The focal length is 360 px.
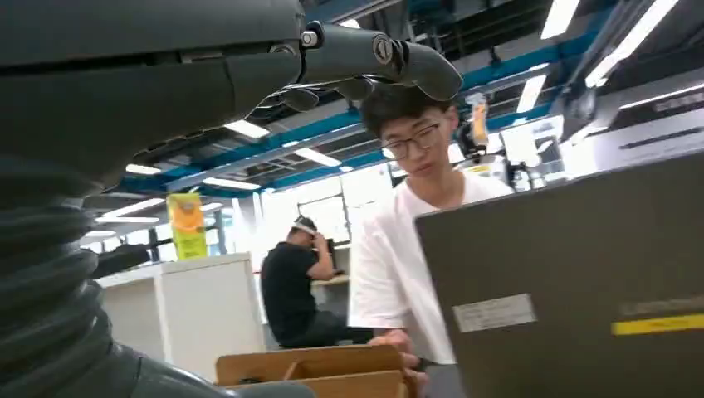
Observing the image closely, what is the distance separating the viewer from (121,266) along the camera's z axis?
651 mm

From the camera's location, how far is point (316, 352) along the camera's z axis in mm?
299
